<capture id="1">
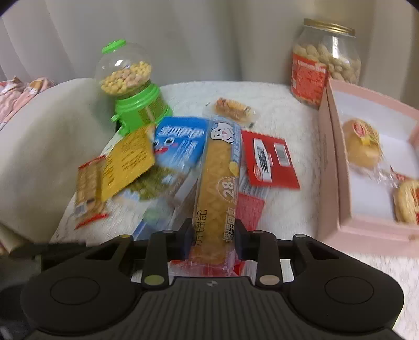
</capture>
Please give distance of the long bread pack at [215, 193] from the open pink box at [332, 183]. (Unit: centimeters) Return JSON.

{"estimate_cm": 10.5}

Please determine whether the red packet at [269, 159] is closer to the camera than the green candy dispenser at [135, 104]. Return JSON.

{"estimate": true}

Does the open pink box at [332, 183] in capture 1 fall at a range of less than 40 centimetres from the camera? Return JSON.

{"estimate": true}

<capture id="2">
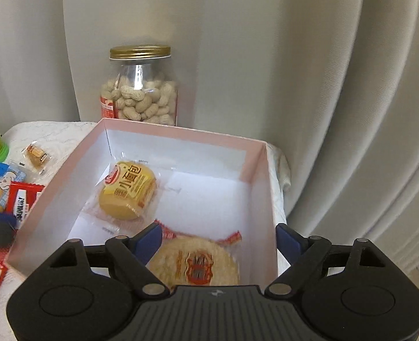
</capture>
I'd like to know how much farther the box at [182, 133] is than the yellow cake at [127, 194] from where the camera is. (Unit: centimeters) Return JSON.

{"estimate_cm": 4.6}

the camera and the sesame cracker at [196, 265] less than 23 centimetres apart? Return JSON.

{"estimate": true}

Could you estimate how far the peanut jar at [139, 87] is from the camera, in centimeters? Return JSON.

{"estimate_cm": 26.6}

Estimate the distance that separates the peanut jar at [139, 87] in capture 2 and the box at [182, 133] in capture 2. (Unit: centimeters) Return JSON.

{"estimate_cm": 9.5}

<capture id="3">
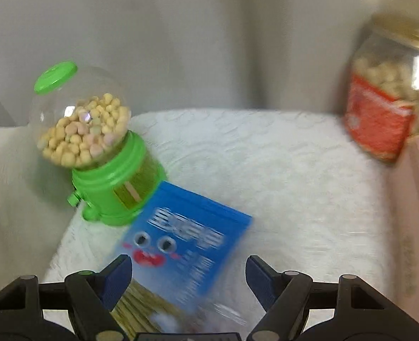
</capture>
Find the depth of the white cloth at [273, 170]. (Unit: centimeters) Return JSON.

{"estimate_cm": 25.0}

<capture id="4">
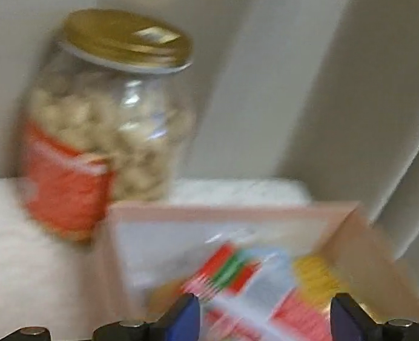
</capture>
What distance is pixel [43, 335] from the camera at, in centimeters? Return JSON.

{"estimate_cm": 9.1}

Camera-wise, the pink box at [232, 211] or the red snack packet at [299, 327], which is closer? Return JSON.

{"estimate": "red snack packet"}

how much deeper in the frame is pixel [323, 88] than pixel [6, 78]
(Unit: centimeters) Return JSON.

{"estimate_cm": 11.4}

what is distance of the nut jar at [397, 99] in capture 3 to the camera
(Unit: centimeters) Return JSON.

{"estimate_cm": 18.5}

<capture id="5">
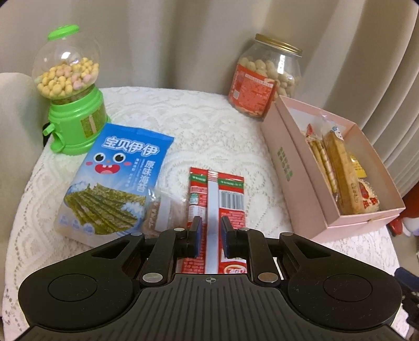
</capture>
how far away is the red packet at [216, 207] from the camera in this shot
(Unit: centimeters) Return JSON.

{"estimate_cm": 19.3}

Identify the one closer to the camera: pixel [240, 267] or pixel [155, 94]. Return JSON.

{"estimate": "pixel [240, 267]"}

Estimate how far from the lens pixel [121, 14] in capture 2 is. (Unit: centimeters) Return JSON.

{"estimate_cm": 24.9}

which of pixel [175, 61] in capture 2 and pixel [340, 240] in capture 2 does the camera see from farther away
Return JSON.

{"estimate": "pixel [340, 240] in capture 2"}

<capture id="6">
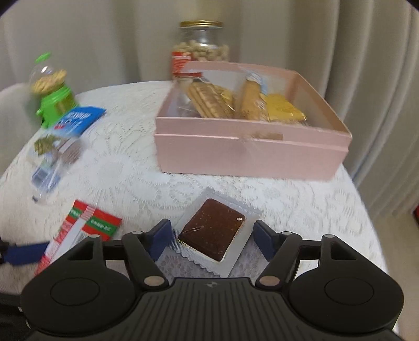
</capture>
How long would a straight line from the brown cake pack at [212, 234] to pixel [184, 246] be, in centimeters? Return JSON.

{"estimate_cm": 2.5}

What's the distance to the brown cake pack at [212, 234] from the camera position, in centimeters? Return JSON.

{"estimate_cm": 15.8}

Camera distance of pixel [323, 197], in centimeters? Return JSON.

{"estimate_cm": 19.1}

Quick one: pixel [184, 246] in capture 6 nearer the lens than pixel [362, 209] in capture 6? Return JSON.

{"estimate": true}

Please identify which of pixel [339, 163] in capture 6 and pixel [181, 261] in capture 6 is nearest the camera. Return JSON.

{"estimate": "pixel [181, 261] in capture 6"}

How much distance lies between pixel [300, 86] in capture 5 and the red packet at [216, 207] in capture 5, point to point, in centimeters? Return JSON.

{"estimate_cm": 33.0}

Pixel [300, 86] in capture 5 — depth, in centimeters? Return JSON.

{"estimate_cm": 35.6}

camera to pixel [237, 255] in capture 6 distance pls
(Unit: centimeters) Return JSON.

{"estimate_cm": 14.9}

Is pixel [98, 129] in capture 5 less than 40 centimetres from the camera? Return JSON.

{"estimate": true}

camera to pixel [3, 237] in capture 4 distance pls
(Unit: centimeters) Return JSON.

{"estimate_cm": 29.0}

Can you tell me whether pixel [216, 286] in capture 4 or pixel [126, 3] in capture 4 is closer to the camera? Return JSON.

{"estimate": "pixel [216, 286] in capture 4"}

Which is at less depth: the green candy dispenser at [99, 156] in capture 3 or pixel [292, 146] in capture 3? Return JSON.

{"estimate": "green candy dispenser at [99, 156] in capture 3"}

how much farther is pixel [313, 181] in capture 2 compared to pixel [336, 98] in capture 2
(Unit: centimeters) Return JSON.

{"estimate_cm": 11.9}

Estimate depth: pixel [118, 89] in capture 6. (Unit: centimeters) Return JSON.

{"estimate_cm": 38.4}

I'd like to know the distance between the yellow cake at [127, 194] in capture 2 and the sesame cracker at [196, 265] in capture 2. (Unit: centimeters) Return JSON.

{"estimate_cm": 9.5}

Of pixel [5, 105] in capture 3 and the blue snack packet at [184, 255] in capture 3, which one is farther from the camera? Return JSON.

{"estimate": "pixel [5, 105] in capture 3"}

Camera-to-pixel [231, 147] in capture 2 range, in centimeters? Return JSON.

{"estimate_cm": 25.4}

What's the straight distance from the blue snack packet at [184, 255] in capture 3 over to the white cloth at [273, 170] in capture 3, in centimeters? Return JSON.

{"estimate_cm": 11.8}

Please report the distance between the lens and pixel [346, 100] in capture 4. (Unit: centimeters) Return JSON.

{"estimate_cm": 40.5}

